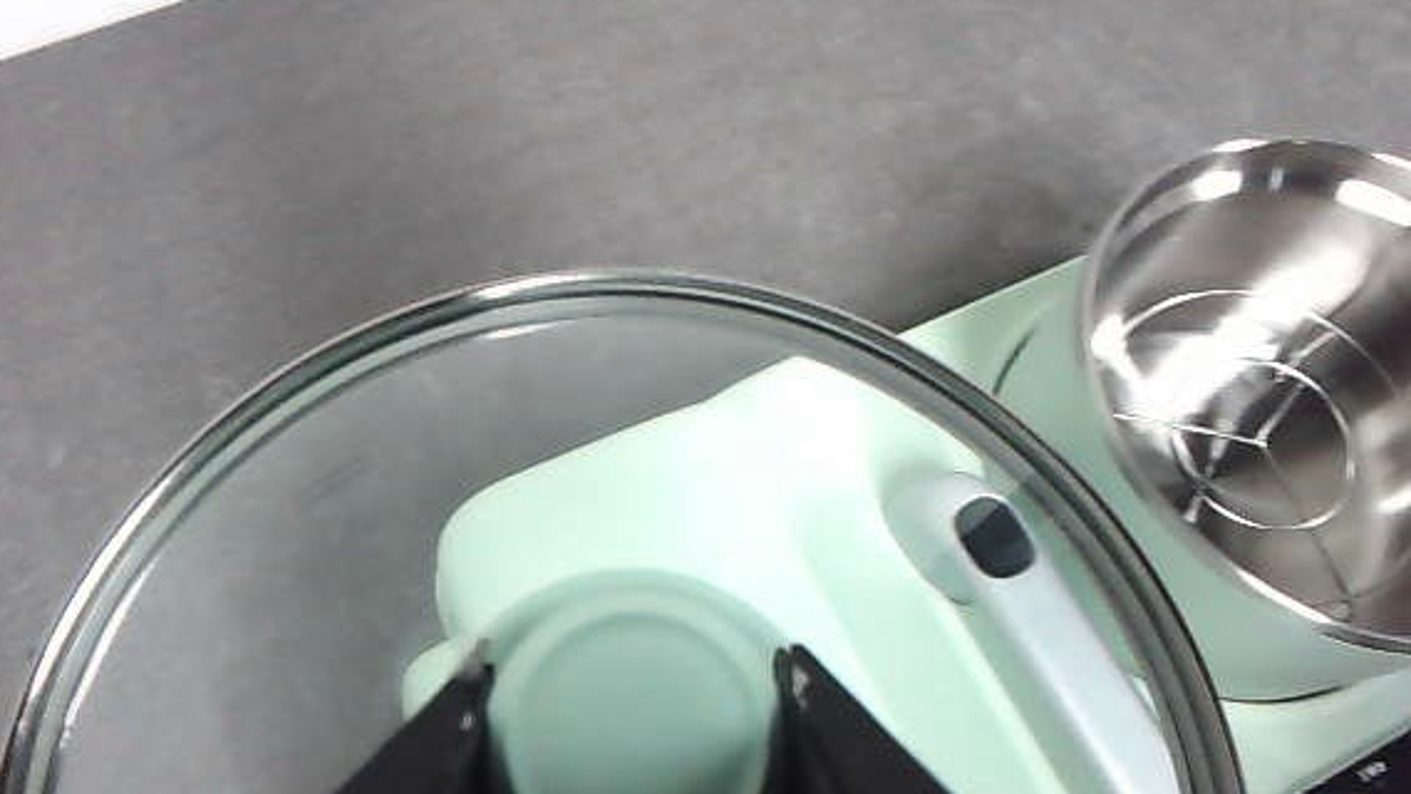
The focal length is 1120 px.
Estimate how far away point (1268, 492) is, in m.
0.382
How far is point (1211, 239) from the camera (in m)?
0.358
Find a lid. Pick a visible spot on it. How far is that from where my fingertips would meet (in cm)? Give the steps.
Where the fingertips would meet: at (645, 691), depth: about 12.3 cm
Lid: at (643, 482), depth: about 35.1 cm
Ahead = object depth - fingertip depth = 35.1 - 12.3 = 22.8 cm
Right of the fingertips: about 0.1 cm
Down from the fingertips: about -1.0 cm
Distance = sqrt(ahead^2 + right^2 + down^2) = sqrt(22.8^2 + 0.1^2 + (-1.0)^2) = 22.8 cm
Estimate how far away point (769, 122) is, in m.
0.516
